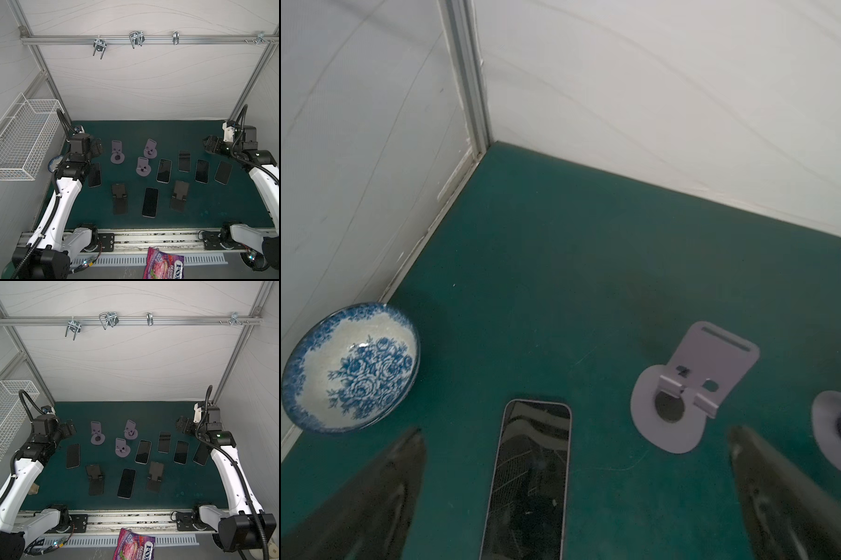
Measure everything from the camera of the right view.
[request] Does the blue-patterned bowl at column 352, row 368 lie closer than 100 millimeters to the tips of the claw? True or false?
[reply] False
